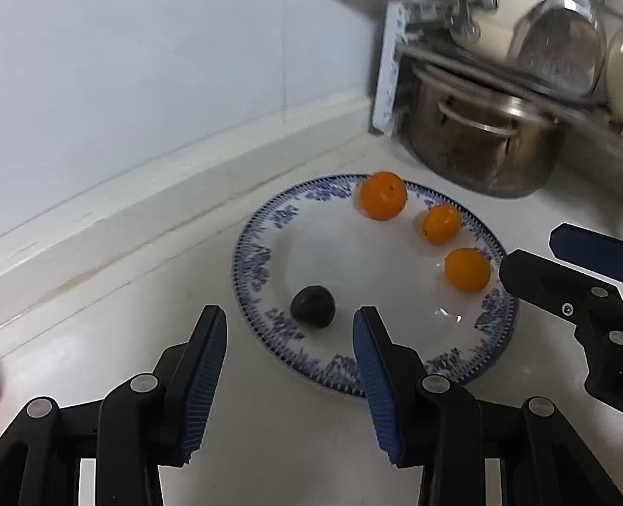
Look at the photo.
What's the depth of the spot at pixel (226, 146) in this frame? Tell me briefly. Its depth is about 29.4cm.
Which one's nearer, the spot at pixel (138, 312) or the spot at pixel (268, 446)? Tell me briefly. The spot at pixel (268, 446) sits closer.
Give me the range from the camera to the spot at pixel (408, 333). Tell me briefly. Somewhere near 23.1cm.
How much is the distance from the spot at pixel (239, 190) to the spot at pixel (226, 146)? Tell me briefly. Approximately 4.4cm.
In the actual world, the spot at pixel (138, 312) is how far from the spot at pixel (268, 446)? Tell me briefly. Roughly 12.7cm in a straight line.
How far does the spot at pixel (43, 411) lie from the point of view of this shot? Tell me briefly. Looks like 6.3cm.
